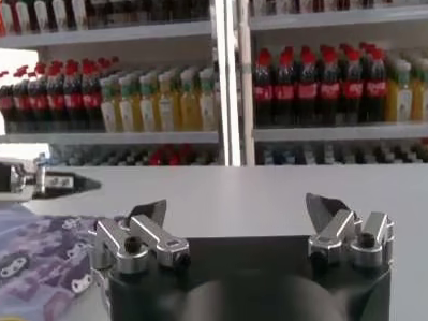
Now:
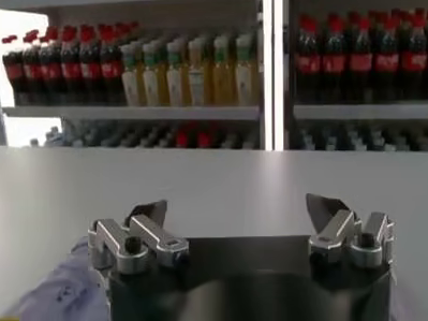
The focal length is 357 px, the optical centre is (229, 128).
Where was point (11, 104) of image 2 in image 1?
[2, 132]
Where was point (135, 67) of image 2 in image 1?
[113, 97]
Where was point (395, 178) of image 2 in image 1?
[293, 184]
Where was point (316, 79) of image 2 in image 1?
[270, 106]
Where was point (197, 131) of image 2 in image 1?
[169, 154]
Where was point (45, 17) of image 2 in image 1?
[35, 53]
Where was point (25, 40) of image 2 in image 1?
[15, 75]
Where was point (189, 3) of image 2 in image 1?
[164, 40]
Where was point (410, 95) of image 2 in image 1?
[351, 118]
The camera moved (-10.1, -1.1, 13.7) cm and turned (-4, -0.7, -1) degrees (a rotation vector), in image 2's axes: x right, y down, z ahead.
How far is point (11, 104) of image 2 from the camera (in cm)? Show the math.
Match in image 1: (2, 132)
Lens distortion: small
With the camera's turn undone = (2, 132) rotated by (4, 0.7, 1) degrees = (8, 103)
Parallax in x = 8 − 11 = -3 px, too small to triangulate
Estimated depth ≈ 128.5 cm
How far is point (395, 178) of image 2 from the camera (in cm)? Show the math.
Match in image 1: (293, 184)
Lens distortion: small
With the camera's turn undone = (293, 184) rotated by (4, 0.7, 1) degrees = (296, 160)
Parallax in x = 296 − 395 = -99 px
Pixels from centre = 296 − 229 = 67 px
Depth = (focal length × move right − pixels from centre × move ahead) ÷ parallax = (357 × (-10.1) − 67 × 13.7) ÷ (-99) = (-3605.7 − 917.9) ÷ (-99) = -4523.6 ÷ (-99) = 45.7 cm
